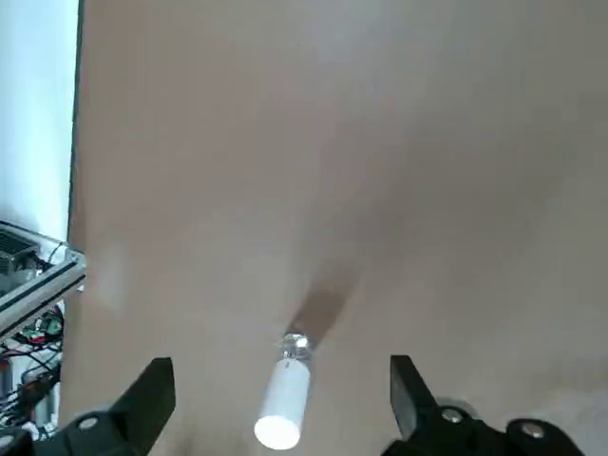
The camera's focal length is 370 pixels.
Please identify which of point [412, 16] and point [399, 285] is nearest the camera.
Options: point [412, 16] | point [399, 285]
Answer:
point [412, 16]
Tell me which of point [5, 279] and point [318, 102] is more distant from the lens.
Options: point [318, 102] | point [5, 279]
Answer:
point [5, 279]
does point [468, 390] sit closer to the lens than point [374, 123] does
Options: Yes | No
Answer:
No
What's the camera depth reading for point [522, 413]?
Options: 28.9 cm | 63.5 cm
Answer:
63.5 cm
